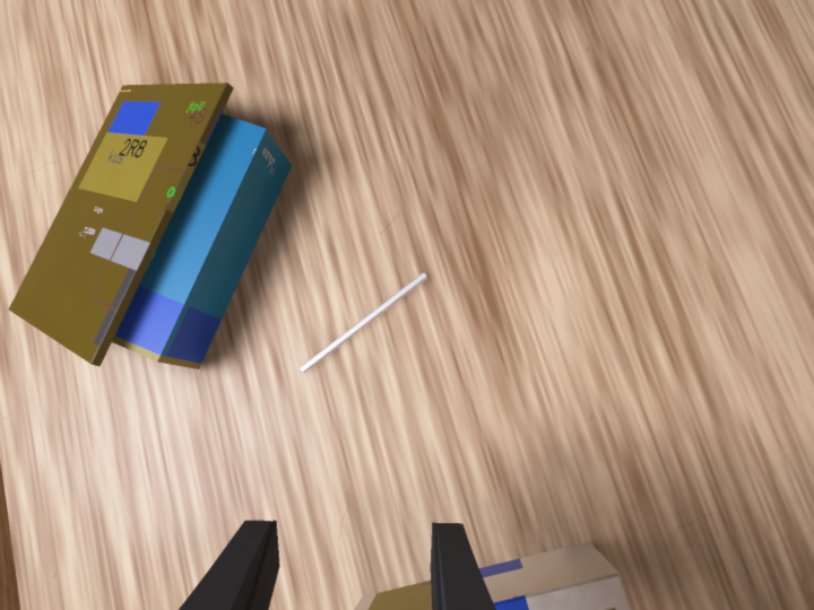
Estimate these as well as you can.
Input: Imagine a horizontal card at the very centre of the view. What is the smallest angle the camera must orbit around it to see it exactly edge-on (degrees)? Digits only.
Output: 78
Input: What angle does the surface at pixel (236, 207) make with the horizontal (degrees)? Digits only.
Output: 89
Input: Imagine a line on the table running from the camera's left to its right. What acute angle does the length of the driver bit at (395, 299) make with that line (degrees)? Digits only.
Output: 37
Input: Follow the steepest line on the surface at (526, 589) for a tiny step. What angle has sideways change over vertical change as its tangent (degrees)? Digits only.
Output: 0
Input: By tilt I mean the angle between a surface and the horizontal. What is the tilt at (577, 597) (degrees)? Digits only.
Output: 0
